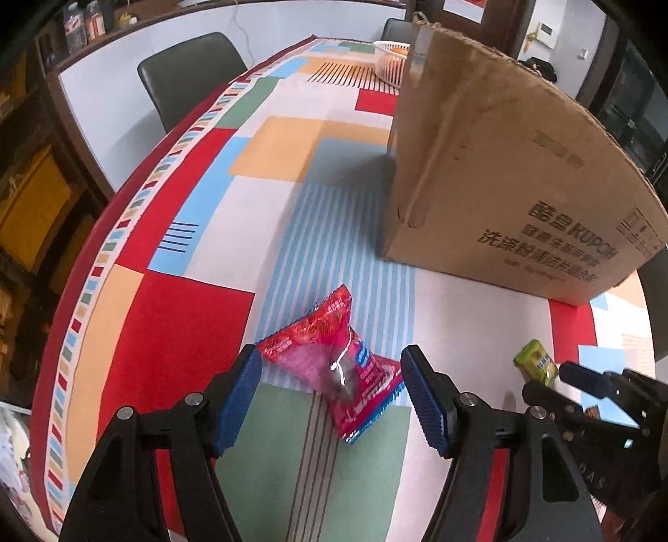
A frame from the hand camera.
Of point 257,139 and point 425,383, the one with the larger depth is point 257,139.
Point 337,232 has a depth from the camera of 19.2 centimetres.
The camera depth at point 344,475 is 11.8 centimetres.
